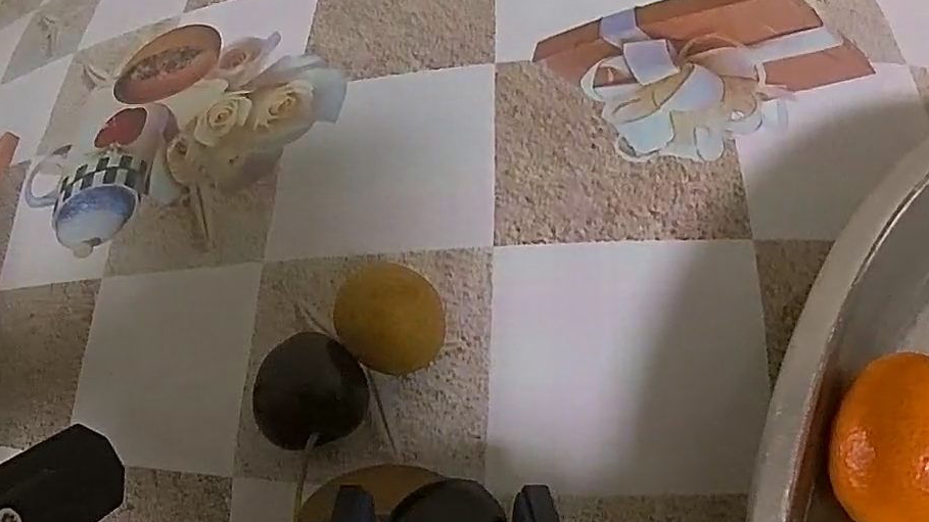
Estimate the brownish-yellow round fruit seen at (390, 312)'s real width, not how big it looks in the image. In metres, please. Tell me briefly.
I'd say 0.026 m.
